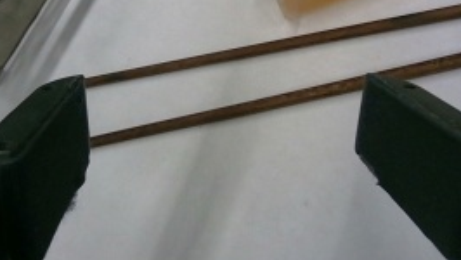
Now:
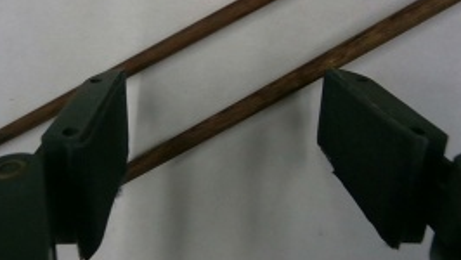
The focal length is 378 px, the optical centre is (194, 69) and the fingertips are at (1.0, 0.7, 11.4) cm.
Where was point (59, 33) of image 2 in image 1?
[172, 29]
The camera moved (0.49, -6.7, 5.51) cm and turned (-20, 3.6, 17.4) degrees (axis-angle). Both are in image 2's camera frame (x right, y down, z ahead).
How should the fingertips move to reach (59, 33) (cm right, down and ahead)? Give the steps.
In image 1: (172, 29)
Lens distortion: small
Without the rotation = (172, 29) rotated by (20, -3.6, -17.4) degrees = (111, -101)
Shift in y = -101 - 33 = -134 px
Pixels from centre = -101 - 69 = -170 px
Depth = (focal length * move down - pixels from centre * move ahead) / shift = (378 * (-6.7) - (-170) * 5.51) / (-134) = (-2532.6 - (-936.7)) / (-134) = -1595.9 / (-134) = 11.9 cm
Right of the camera = (x - centre x) * depth / focal length = (59 - 194) * 11.9 / 378 = -4.2 cm
Down from the camera = (y - centre y) * depth / focal length = (33 - 69) * 11.9 / 378 = -1.1 cm
From the fingertips = (right, down, depth) - fingertips = (-4.2, -1.1, 11.9) - (1.0, 0.7, 11.4) = (-5.2, -1.8, 0.5) cm
Between the fingers? no
